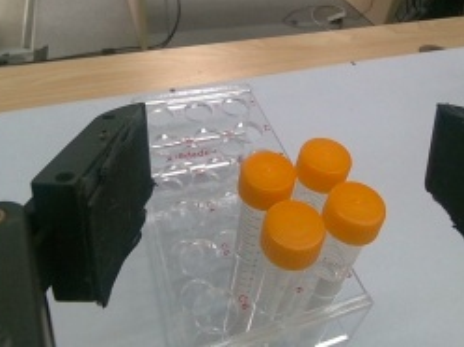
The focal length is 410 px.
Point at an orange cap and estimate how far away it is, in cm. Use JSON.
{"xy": [293, 228], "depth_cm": 13.2}
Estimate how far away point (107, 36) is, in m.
1.743
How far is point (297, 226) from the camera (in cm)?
13.3
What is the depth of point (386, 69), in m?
0.439
